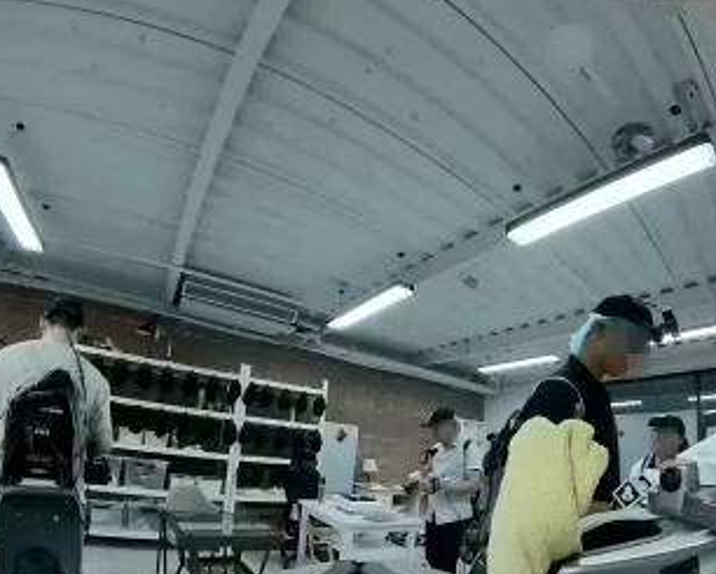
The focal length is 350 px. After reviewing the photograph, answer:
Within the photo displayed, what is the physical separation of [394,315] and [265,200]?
240.3cm

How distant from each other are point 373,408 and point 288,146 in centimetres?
393.9

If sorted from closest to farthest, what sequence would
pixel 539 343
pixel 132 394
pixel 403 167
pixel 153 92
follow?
pixel 153 92
pixel 403 167
pixel 132 394
pixel 539 343

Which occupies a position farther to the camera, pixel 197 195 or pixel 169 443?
pixel 169 443

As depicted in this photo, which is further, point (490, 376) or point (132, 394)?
point (490, 376)

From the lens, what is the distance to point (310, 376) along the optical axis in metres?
4.701

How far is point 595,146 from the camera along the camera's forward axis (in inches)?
73.45

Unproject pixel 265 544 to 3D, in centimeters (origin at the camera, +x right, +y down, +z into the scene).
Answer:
(-58.0, 153.8, 171.3)

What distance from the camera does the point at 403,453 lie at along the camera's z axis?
4.989 m

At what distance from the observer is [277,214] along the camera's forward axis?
9.341 feet

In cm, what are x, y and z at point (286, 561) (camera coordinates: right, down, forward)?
(-71.2, 261.1, 267.7)

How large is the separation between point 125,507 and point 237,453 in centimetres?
128.1

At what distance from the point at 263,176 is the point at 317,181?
0.371 m

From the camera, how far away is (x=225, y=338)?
4310mm

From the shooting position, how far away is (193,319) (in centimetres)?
417.8

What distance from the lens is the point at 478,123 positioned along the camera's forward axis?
1.917 meters

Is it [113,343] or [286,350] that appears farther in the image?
[286,350]

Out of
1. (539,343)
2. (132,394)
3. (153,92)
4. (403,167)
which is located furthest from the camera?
(539,343)

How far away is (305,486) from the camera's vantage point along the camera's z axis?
292.3 cm

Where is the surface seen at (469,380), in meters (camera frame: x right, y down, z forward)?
(1.720, 1.376, 5.132)

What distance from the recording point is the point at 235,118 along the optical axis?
2017mm

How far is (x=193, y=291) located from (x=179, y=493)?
2075 mm

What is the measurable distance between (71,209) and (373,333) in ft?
12.672
